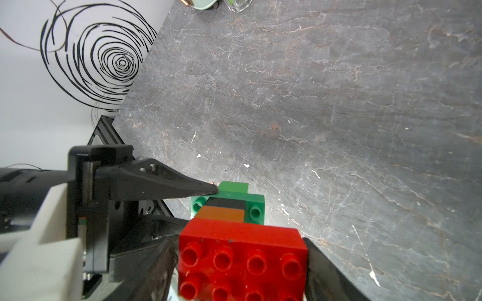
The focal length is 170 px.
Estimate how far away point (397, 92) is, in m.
0.23
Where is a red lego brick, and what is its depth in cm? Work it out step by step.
Position in the image: (243, 261)
Endpoints: (179, 257), (306, 267)
Size in the image = sqrt((306 - 179)**2 + (267 - 257)**2) = 127 px
Real size ~ 6.2 cm
Distance from the camera = focal length * real size / size in the image = 170 * 6.2 / 127 = 8.3 cm
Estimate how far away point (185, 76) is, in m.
0.43
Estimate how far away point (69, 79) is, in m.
0.49
